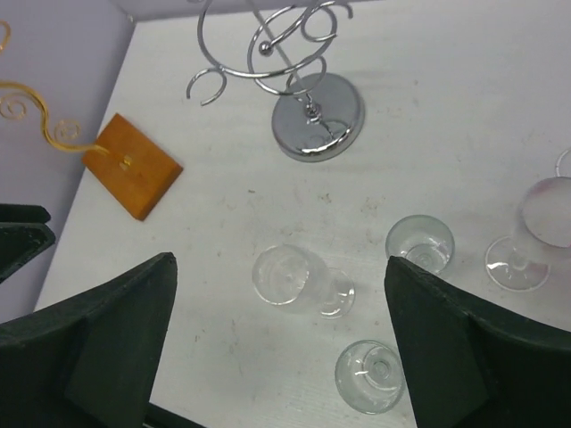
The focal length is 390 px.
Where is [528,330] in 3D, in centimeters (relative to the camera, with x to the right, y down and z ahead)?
(4.9, 2.4, 7.8)

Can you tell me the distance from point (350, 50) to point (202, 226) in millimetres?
375

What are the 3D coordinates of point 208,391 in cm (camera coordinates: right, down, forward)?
(-11.0, 25.3, 55.0)

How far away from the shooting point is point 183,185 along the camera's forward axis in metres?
0.68

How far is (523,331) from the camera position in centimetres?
7.6

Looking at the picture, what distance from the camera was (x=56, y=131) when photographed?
740 mm

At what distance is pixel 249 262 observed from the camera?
0.58 metres

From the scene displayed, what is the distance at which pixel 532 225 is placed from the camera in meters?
0.27

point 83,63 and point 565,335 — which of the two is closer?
point 565,335

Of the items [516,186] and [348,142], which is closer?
[516,186]

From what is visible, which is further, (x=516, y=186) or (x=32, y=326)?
(x=516, y=186)

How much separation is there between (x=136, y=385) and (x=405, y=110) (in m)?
0.54

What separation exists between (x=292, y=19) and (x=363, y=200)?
372 millimetres

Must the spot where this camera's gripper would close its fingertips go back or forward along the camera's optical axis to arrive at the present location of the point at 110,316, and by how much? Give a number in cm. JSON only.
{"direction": "back", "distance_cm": 5.7}

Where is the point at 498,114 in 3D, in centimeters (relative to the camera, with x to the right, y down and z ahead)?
(28.3, -13.3, 51.1)

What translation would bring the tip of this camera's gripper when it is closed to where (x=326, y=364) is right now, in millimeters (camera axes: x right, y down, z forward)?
(55, 177, 351)

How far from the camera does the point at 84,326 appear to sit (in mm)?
81

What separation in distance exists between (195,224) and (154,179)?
0.12 m

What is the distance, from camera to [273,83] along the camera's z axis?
665 millimetres

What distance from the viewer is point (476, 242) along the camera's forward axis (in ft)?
1.56

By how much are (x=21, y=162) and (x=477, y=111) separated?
754mm

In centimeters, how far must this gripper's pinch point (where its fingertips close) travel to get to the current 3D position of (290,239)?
42.2

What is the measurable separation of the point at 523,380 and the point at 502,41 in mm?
606

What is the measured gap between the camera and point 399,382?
1.189ft

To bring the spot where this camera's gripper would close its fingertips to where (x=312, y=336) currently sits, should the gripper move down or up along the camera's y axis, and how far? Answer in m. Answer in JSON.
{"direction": "down", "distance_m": 0.146}

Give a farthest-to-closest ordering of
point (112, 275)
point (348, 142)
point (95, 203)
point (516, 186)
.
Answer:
point (95, 203), point (112, 275), point (348, 142), point (516, 186)

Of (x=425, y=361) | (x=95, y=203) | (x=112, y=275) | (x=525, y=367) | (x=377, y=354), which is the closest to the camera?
(x=525, y=367)
